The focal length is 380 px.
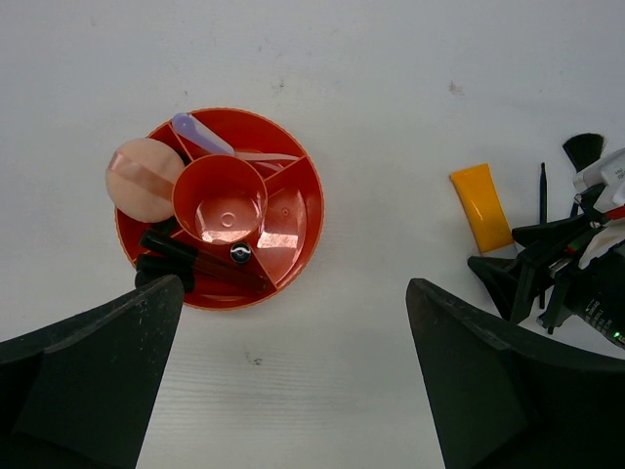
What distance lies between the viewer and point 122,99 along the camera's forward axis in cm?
36.3

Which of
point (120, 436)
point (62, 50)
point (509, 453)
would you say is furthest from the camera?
point (62, 50)

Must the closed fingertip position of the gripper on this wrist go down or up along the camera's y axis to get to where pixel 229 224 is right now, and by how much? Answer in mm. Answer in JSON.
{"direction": "up", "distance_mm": 31}

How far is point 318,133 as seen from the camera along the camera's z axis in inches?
15.27

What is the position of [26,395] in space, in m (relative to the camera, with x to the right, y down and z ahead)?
(-0.051, 0.028, 0.069)

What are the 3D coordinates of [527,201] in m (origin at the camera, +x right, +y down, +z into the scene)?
(0.240, -0.042, 0.414)

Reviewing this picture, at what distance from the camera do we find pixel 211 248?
0.849 ft

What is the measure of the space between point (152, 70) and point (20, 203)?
173 mm

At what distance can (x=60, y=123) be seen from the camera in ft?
1.154

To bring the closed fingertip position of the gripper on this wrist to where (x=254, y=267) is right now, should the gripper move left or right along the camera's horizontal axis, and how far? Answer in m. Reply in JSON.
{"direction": "left", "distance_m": 0.034}

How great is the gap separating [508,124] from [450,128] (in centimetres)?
7.1

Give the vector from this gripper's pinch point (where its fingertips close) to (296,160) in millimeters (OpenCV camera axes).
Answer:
(-4, -76, 135)

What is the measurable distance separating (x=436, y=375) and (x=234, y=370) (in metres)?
0.267

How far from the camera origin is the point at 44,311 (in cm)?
33.1

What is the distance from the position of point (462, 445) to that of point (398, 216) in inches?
12.10

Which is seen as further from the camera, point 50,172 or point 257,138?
point 50,172

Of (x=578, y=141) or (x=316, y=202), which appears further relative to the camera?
(x=578, y=141)

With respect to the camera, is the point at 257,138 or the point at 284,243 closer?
the point at 257,138

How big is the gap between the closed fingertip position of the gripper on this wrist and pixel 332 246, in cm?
22.9

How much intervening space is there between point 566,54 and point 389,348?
40.3cm

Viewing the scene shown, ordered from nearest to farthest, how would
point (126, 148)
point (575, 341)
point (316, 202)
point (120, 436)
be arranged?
point (120, 436) < point (126, 148) < point (316, 202) < point (575, 341)

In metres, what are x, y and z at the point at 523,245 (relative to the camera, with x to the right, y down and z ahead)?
(0.220, 0.005, 0.387)

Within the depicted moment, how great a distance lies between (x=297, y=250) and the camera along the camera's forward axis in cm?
33.4

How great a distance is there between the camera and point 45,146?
0.347m

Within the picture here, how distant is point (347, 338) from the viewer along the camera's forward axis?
0.367 m

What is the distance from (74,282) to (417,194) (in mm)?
338

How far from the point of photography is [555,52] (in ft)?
1.455
